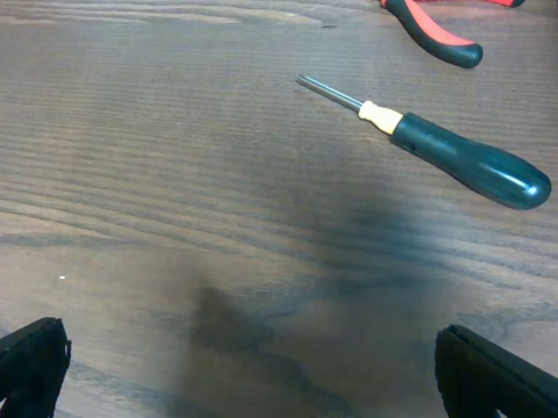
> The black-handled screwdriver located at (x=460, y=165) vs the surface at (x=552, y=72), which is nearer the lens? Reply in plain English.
Out of the black-handled screwdriver located at (x=460, y=165) and the surface at (x=552, y=72), closest to the camera is the black-handled screwdriver located at (x=460, y=165).
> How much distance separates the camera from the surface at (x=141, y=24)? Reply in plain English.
The surface at (x=141, y=24) is at a depth of 287mm.
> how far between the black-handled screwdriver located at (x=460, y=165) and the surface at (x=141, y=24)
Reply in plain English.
As the crow flies, the black-handled screwdriver located at (x=460, y=165) to the surface at (x=141, y=24) is 251mm.
